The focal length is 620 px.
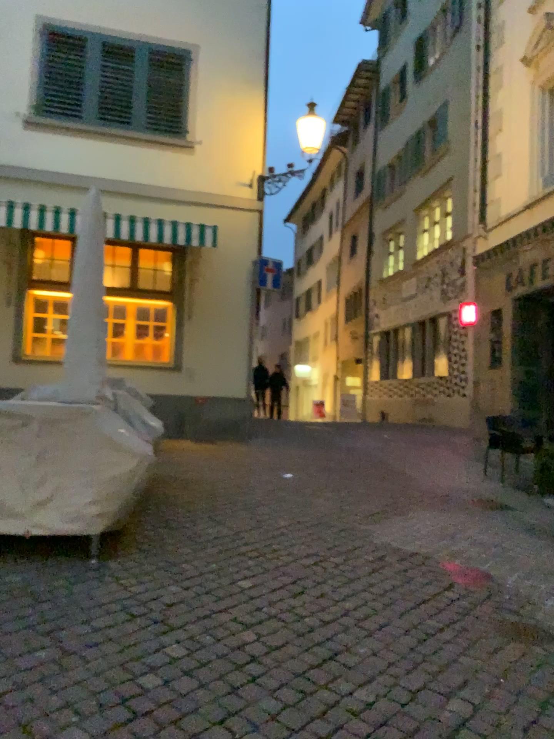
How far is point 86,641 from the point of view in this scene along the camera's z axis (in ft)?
9.13

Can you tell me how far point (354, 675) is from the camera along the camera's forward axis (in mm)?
2686

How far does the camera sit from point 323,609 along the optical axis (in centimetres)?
334

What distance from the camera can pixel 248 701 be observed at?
2.42 meters

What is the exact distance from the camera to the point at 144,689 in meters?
2.44

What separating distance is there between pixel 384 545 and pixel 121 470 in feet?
6.69

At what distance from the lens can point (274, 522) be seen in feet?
16.4

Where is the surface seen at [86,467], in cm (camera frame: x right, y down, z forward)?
(-117, 66, 383)

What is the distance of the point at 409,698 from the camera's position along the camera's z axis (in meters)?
2.55

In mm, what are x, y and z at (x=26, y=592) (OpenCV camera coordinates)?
(-1309, 1206, 3244)

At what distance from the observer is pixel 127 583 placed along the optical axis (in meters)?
3.49

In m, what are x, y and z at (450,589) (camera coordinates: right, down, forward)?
(1.08, 1.41, 3.84)

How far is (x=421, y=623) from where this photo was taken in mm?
3279

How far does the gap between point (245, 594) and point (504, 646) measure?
1.37m
